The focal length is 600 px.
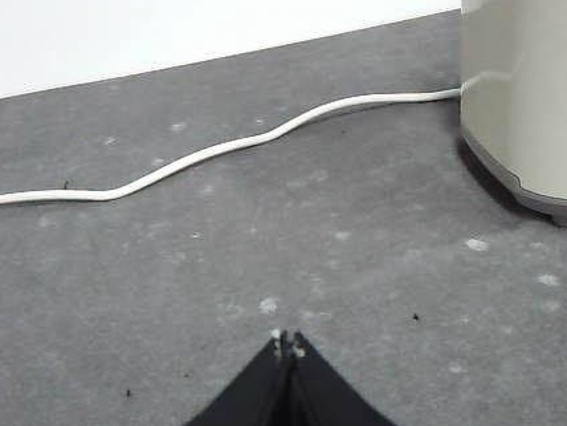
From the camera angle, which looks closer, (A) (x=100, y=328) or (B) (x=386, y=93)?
(A) (x=100, y=328)

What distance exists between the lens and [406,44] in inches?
26.54

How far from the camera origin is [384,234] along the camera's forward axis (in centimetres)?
36.8

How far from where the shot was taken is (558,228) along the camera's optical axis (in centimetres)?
34.4

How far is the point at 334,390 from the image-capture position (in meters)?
0.101

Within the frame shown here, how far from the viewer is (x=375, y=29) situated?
0.737m

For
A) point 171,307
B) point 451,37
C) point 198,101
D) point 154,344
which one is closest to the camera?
point 154,344

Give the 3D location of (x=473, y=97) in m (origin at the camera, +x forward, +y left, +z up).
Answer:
(0.390, -0.122, 0.074)

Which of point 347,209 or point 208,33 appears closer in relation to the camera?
point 347,209

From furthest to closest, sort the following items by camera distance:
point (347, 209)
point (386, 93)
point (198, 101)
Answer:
point (198, 101) > point (386, 93) > point (347, 209)

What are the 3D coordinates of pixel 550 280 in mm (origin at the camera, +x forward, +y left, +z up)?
(309, -137, -35)

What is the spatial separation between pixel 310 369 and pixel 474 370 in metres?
0.180

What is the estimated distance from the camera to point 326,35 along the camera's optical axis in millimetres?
770

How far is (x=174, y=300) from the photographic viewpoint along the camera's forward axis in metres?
0.346

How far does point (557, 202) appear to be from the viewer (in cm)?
33.2

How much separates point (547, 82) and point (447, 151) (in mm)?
144

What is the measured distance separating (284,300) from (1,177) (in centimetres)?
33.4

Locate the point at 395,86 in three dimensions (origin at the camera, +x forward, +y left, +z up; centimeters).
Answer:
(57.2, -10.6, 11.9)

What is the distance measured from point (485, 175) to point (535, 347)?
0.531ft

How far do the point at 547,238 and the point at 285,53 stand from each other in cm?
45.3

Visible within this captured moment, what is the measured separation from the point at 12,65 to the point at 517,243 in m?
0.630

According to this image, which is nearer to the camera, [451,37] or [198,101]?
[198,101]

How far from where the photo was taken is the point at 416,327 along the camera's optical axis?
296mm
